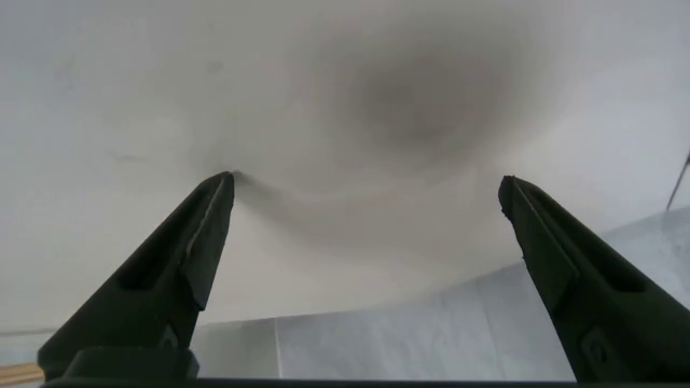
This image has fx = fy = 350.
From the viewpoint of this photo, the spot at pixel (203,174) is thirteen centimetres away.
